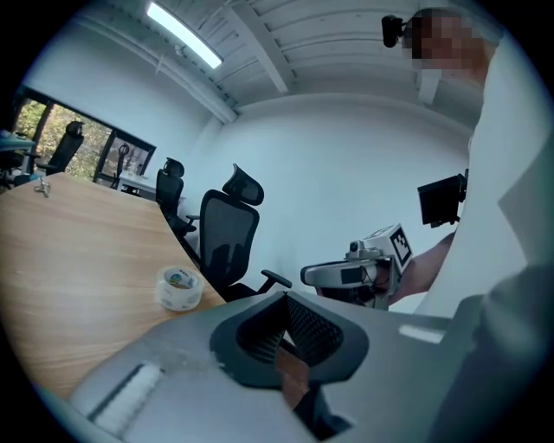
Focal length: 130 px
Query: Say the depth of the point at (167, 174). Answer in a sentence.
Result: The range from the camera to the point at (167, 174) is 106cm.
Query: Depth reading at the point at (283, 249)? Tell me briefly.
Result: The point at (283, 249) appears at a camera distance of 106cm.
Query: Give me the range from the camera to the point at (383, 293). Answer in a sentence.
Result: Judging by eye, the point at (383, 293) is 14cm from the camera.
Query: What distance is the point at (286, 104) from the camera at? Tell me briefly.
Result: The point at (286, 104) appears at a camera distance of 145cm.
Query: Say the depth of the point at (270, 132). Answer in a sentence.
Result: Along the camera's viewing axis, the point at (270, 132) is 144cm out.
Query: Find the distance between the point at (301, 175) and the camera. Answer in a sentence.
Result: Seen from the camera, the point at (301, 175) lies at a depth of 113cm.
